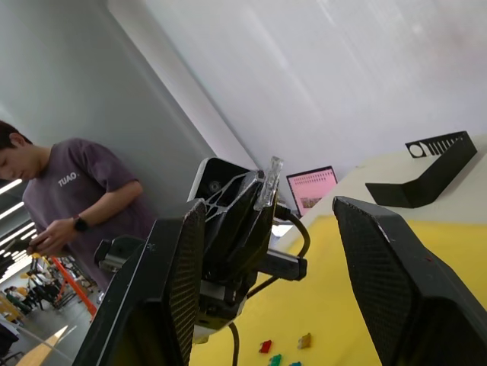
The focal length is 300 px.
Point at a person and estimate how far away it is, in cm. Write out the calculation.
Location: (72, 206)
Opposite edges: (36, 252), (92, 142)
Size in the image = √((92 - 36)² + (252 - 142)²) = 123 px
Actual size ≈ 43.8 cm
Distance = focal length · actual size / size in the image = 300 · 43.8 / 123 = 106.8 cm
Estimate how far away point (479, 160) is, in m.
0.589
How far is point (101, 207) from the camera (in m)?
1.110
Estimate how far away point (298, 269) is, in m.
0.184
